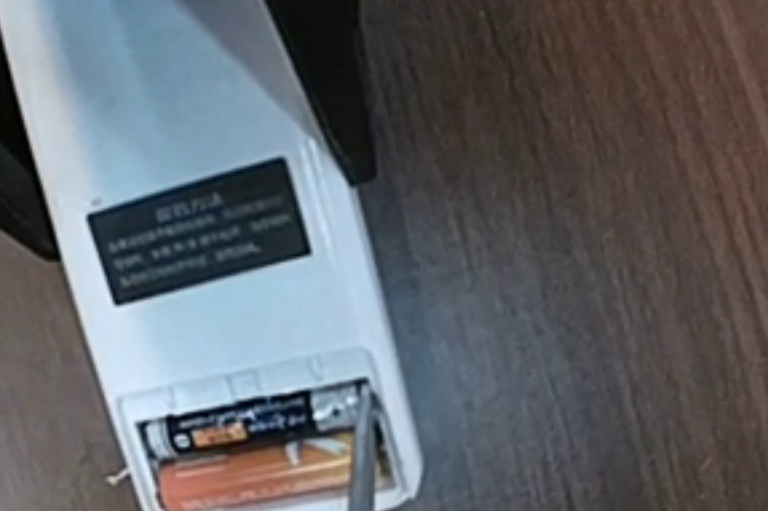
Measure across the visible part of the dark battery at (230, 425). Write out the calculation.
Physical span: about 3.9 cm
Edge pixels: (145, 440), (357, 405)
Span in pixels = sqrt((357 - 145)^2 + (440 - 405)^2) = 215 px
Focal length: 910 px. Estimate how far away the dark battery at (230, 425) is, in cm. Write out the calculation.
Distance from the camera = focal length * physical span / span in pixels = 910 * 3.9 / 215 = 16.5 cm
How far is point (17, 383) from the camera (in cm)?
17.8
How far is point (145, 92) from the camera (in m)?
0.142
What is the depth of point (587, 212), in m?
0.198
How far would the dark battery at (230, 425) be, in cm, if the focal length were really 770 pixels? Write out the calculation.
Distance from the camera = focal length * physical span / span in pixels = 770 * 3.9 / 215 = 14.0 cm
